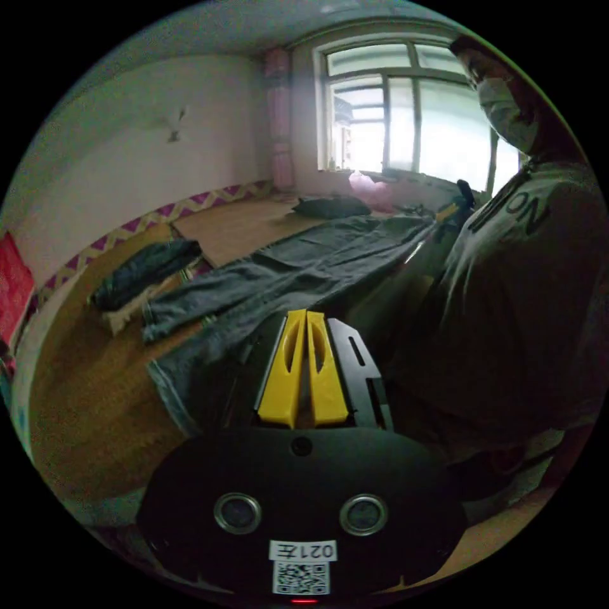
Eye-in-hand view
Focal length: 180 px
Can you tell how far the surface at (249, 243) is from the camera? 77.9 centimetres
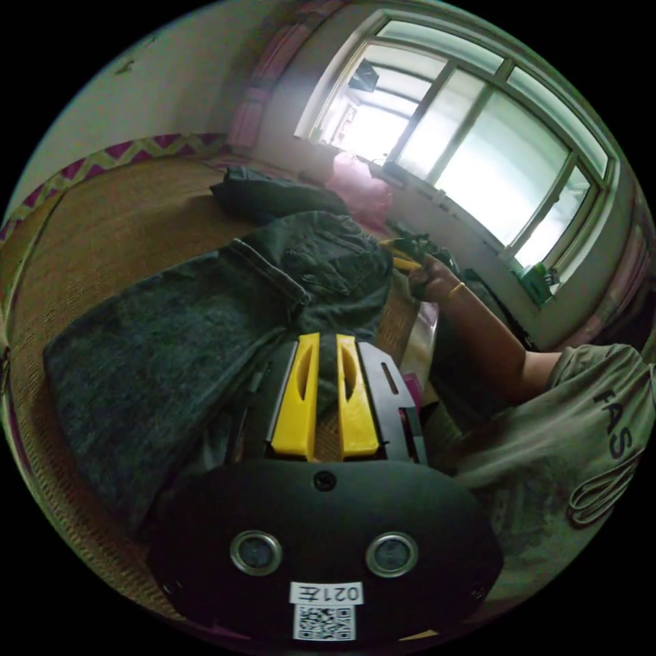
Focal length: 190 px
Can you tell how far the surface at (292, 231) is from the camera? 37.4 centimetres
